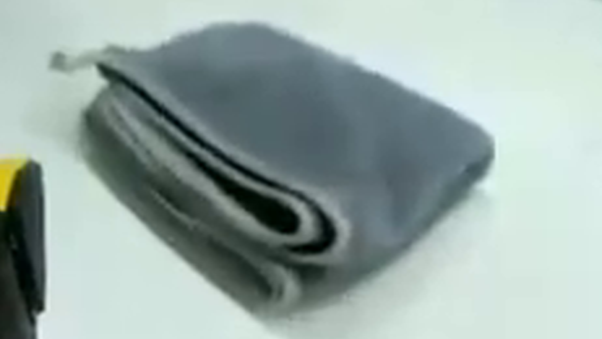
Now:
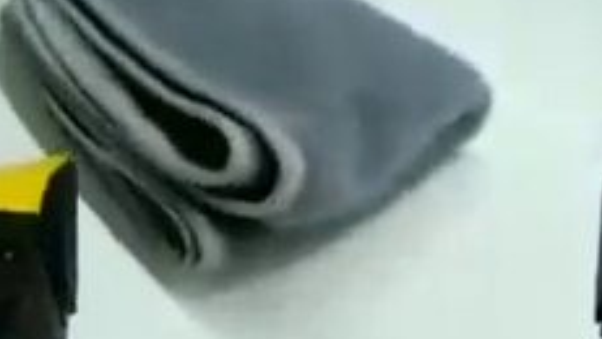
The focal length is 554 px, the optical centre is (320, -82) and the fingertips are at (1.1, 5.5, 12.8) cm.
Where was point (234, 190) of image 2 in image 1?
[301, 246]
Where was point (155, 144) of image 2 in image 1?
[236, 216]
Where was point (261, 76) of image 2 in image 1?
[305, 151]
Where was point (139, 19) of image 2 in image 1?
[209, 117]
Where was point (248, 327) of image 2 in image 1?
out of view
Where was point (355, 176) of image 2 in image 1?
[389, 226]
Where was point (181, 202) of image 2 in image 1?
[263, 257]
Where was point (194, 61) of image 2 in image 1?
[255, 147]
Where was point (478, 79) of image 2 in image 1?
[481, 134]
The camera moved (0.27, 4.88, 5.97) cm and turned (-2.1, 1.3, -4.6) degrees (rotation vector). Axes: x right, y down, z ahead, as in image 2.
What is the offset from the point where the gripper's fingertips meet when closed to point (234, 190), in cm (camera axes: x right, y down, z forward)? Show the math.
In image 1: (301, 246)
Lens distortion: large, but it mostly cancels out here
Without the rotation = (301, 246) rotated by (2.1, -1.3, 4.6) degrees = (264, 217)
Shift in x = 264 - 234 = 30 px
Pixels from centre = 264 - 320 = -56 px
Depth = (focal length × move right - pixels from centre × move ahead) / shift = (554 × 0.27 - (-56) × 5.97) / 30 = (149.58 - (-334.32)) / 30 = 483.9 / 30 = 16.1 cm
Right of the camera ≈ -2.8 cm
Down from the camera ≈ 8.7 cm
Offset = (right, down, depth) - fingertips = (-2.8, 8.7, 16.1) - (1.1, 5.5, 12.8) = (-3.9, 3.2, 3.3) cm
If I closed now, would that point be between the fingertips? no
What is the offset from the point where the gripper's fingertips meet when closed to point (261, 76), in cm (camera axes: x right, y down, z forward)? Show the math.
In image 1: (305, 151)
Lens distortion: too large to triangulate
Depth ≈ 20.9 cm
Right of the camera ≈ -2.3 cm
Down from the camera ≈ 6.2 cm
Offset = (right, down, depth) - fingertips = (-2.3, 6.2, 20.9) - (1.1, 5.5, 12.8) = (-3.4, 0.7, 8.1) cm
If I closed now, would that point be between the fingertips? no
